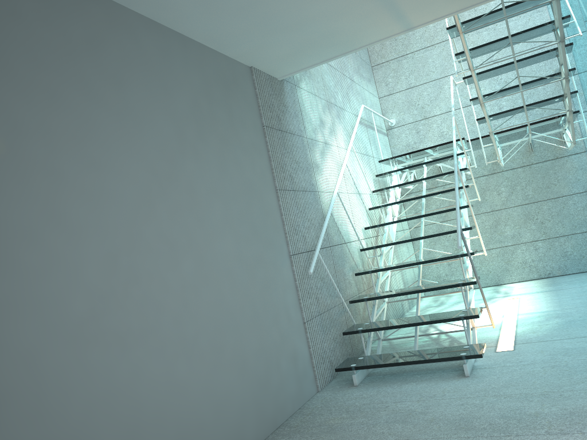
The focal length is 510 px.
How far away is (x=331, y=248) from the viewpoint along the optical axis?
3.64 meters

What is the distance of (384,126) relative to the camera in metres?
6.08

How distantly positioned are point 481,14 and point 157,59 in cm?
455

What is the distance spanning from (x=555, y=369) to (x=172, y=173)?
2.06 m

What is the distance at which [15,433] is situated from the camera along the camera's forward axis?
1.35 m

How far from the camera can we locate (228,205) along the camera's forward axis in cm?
256

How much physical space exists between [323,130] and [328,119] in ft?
0.78

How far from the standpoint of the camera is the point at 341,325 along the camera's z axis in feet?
11.4

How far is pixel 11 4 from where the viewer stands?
165 cm

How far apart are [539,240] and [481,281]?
2.44ft

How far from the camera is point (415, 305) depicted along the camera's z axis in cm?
543

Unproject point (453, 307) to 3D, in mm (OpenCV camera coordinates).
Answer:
(1516, 998, 4826)

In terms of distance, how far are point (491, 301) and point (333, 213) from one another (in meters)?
1.94

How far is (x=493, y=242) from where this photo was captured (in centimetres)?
561

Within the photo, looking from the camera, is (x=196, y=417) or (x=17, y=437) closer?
(x=17, y=437)

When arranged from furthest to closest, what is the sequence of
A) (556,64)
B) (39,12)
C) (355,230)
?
(556,64), (355,230), (39,12)

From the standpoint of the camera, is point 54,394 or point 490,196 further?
point 490,196

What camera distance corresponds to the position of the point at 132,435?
1690 mm

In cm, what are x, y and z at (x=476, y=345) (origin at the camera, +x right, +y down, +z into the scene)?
(102, 80, 283)

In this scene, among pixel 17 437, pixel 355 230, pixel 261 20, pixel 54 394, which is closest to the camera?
pixel 17 437

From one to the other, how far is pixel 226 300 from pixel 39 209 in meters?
1.01

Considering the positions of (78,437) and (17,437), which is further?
(78,437)

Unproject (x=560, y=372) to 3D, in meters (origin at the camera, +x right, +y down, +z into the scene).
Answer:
(1.28, 0.82, 2.43)
